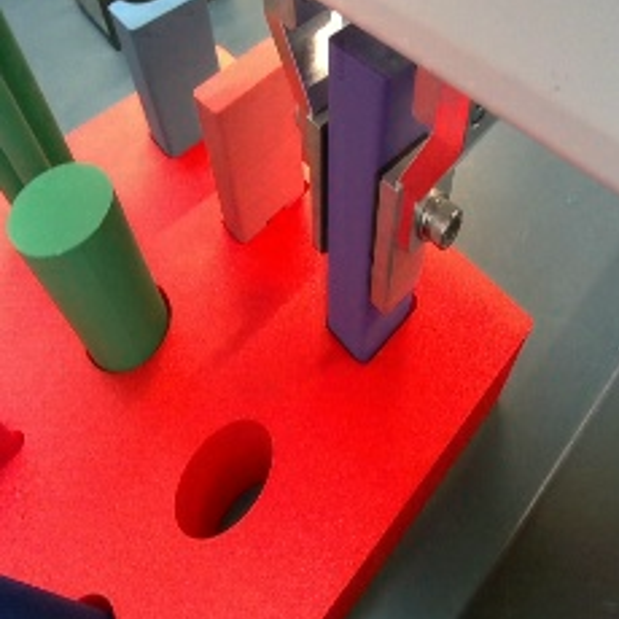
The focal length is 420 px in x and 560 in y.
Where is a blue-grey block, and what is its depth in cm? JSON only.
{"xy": [168, 47], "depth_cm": 19.1}
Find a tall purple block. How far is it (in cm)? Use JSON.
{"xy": [372, 87], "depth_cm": 10.2}
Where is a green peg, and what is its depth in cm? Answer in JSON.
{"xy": [71, 224], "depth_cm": 13.0}
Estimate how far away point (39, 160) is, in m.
0.172
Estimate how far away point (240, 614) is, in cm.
12.9
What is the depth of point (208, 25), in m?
0.200
